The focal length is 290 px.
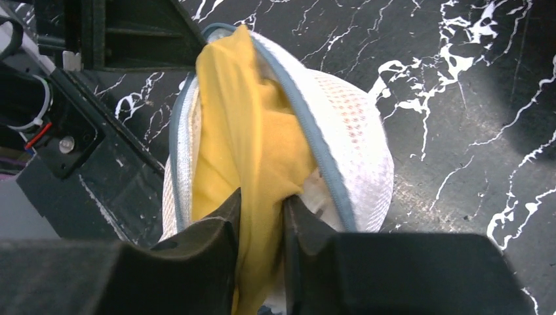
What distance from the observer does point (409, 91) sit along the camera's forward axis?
239 mm

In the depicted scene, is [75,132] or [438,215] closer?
[438,215]

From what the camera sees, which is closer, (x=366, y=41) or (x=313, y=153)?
(x=313, y=153)

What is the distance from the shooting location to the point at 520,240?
0.20 meters

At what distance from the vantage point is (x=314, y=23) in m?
0.27

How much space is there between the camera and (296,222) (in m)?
0.10

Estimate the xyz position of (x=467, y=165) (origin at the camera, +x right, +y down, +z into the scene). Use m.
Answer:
(0.146, 0.004, 0.219)

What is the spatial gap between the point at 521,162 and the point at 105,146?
0.38 m

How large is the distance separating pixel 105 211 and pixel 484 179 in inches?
13.48

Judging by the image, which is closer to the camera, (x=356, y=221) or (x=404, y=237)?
(x=404, y=237)

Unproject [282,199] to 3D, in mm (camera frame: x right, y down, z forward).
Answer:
(2, 16, 115)

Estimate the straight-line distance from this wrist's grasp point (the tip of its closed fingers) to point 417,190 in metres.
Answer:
0.14

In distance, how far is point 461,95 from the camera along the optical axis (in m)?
0.23

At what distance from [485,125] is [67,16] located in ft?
0.91

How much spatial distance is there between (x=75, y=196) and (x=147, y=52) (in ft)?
0.70

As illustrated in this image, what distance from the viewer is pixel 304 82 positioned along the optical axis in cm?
12.7

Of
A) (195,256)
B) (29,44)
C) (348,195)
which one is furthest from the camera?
(29,44)

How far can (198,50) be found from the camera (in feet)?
0.63

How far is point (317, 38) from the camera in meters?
0.27

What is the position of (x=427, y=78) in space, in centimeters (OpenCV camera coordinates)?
(12.5, -6.9, 23.8)

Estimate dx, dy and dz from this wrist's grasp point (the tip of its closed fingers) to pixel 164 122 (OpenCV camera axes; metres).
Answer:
(-0.110, -0.057, 0.142)

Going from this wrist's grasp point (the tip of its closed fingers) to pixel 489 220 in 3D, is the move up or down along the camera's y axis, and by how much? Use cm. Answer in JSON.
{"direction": "down", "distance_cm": 2.7}

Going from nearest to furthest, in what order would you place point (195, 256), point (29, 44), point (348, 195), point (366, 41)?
1. point (195, 256)
2. point (348, 195)
3. point (366, 41)
4. point (29, 44)

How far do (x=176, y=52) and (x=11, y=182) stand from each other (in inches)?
11.74

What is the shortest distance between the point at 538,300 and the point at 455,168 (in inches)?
8.69

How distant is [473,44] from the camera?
0.768 ft

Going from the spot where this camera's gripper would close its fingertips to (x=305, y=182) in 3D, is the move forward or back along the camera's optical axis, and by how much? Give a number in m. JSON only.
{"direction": "back", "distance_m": 0.027}
